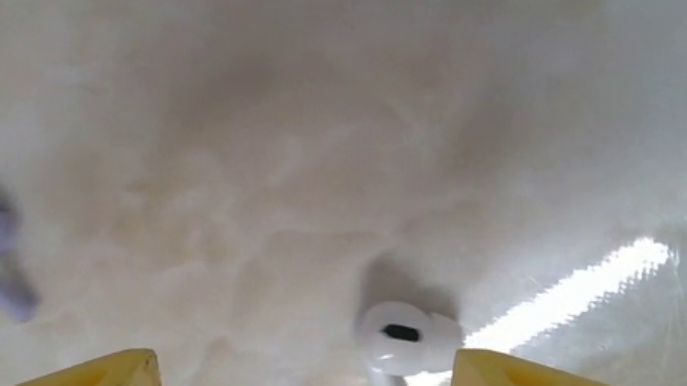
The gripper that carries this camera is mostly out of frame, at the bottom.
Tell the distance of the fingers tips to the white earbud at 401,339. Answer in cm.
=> 4.2cm
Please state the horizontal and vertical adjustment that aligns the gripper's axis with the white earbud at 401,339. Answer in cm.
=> right by 2.1cm and down by 2.1cm
